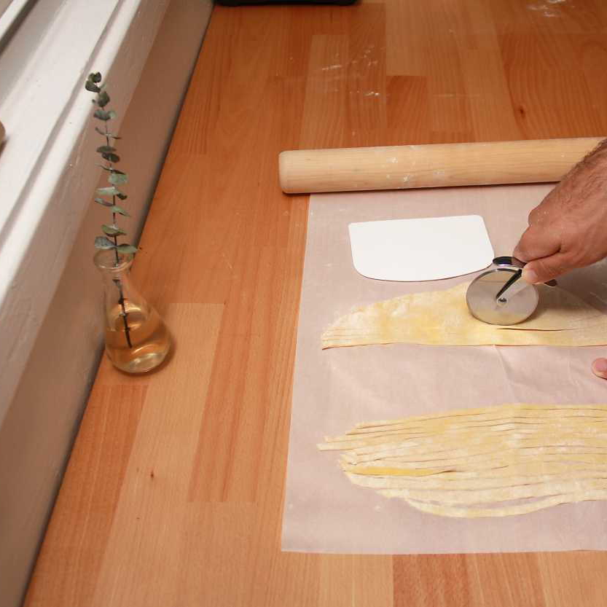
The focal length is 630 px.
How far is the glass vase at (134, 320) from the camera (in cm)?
75.6
